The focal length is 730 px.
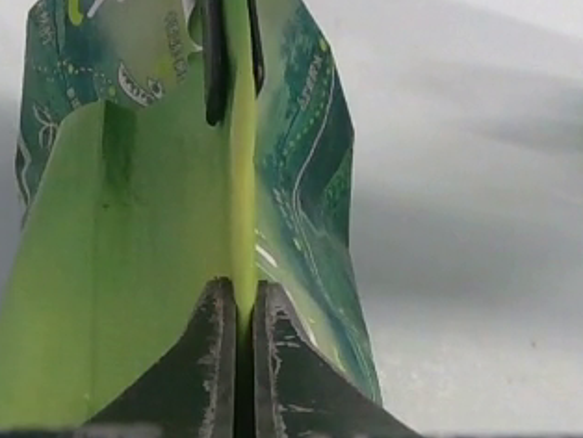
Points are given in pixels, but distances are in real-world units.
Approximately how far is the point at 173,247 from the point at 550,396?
26.0 centimetres

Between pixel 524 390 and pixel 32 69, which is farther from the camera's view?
pixel 524 390

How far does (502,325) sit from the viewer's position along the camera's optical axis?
37.7 centimetres

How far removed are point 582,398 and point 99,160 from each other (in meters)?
0.280

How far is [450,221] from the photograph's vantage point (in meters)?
0.397

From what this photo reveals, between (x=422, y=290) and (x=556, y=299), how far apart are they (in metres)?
0.075

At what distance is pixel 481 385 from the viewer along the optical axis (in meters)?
0.361

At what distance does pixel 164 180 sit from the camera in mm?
191

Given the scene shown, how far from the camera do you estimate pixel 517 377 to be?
1.202 feet

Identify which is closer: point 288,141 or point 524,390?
point 288,141

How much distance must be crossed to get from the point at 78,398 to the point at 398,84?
0.315 metres

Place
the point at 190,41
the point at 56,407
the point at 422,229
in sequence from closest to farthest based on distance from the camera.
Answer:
the point at 56,407
the point at 190,41
the point at 422,229

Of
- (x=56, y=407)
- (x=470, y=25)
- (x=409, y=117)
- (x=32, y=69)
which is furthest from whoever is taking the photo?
(x=470, y=25)

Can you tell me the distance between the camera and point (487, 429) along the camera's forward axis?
0.352 metres

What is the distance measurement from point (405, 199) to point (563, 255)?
0.092 metres

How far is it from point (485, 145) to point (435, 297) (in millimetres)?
103

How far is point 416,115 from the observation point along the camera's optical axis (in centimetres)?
42.3

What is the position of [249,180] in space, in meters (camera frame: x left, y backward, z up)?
(0.009, -0.154, 0.008)

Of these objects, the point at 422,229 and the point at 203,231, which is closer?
the point at 203,231

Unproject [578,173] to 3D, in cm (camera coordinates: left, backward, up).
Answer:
(-16.7, -43.0, 2.6)

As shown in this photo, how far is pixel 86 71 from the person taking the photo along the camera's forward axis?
9.43 inches

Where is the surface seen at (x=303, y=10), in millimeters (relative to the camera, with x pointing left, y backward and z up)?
(-4, -226, 65)

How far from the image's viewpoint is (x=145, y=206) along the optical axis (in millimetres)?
192
